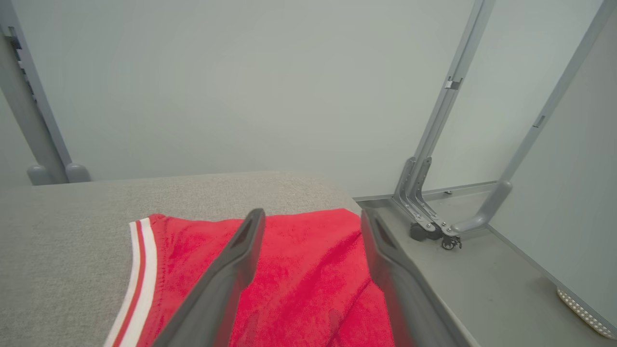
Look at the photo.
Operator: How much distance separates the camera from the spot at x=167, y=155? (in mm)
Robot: ~579 millimetres
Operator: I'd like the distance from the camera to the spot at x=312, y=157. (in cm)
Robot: ~71.9 centimetres
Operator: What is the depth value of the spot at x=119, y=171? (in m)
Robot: ~0.563 metres
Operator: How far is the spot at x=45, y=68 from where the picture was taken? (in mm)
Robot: ~414 millimetres
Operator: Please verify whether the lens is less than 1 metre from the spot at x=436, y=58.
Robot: Yep
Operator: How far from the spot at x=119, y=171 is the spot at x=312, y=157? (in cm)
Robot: ~49.6 centimetres
